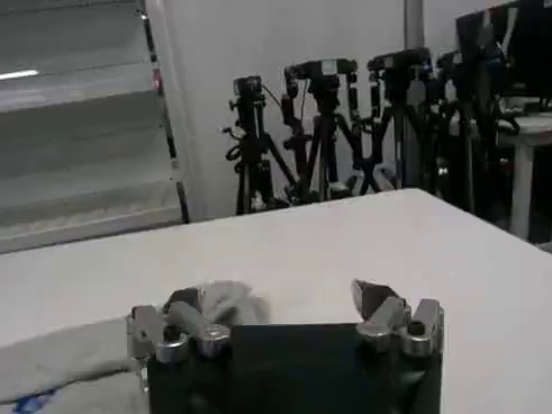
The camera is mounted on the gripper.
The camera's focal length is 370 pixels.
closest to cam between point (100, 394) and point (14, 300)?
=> point (100, 394)
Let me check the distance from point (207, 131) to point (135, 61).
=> 14.9 inches
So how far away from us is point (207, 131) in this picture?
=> 61.9 inches
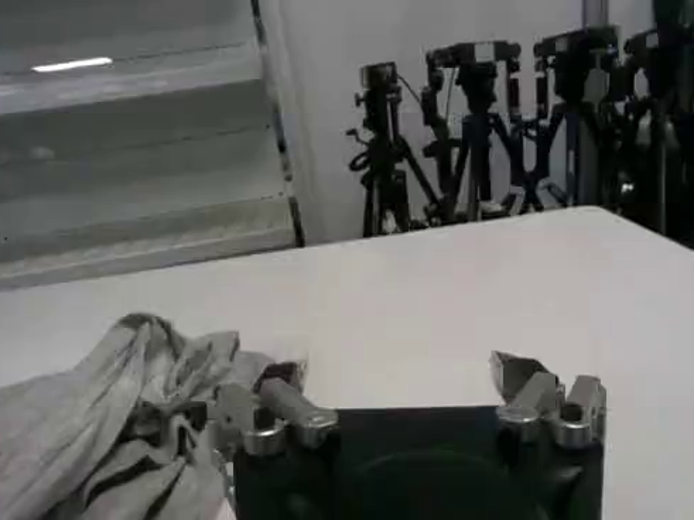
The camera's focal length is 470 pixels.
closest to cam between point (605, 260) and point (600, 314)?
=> point (600, 314)
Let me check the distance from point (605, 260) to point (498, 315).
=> 7.0 inches
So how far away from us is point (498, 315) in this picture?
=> 17.0 inches
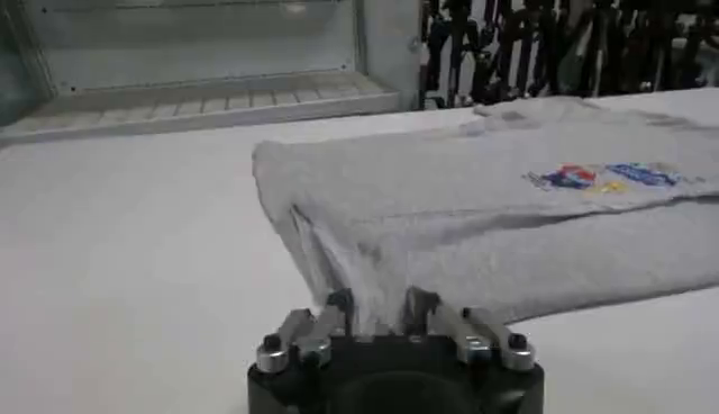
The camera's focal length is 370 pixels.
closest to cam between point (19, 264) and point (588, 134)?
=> point (19, 264)
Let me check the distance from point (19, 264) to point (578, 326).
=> 15.7 inches
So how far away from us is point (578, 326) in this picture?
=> 8.6 inches
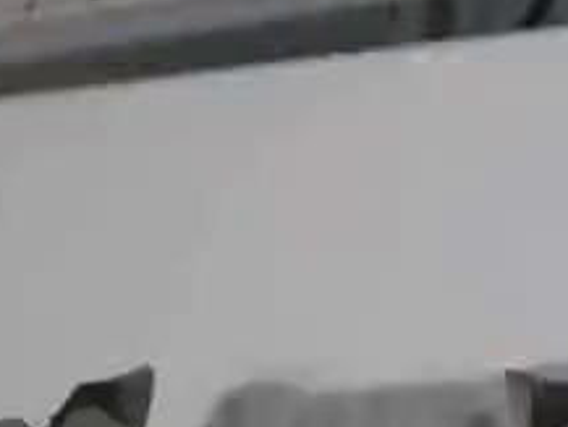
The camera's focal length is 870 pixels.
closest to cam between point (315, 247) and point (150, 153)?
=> point (315, 247)
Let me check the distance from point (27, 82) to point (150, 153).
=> 26.8 inches
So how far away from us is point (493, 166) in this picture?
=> 13.9 inches
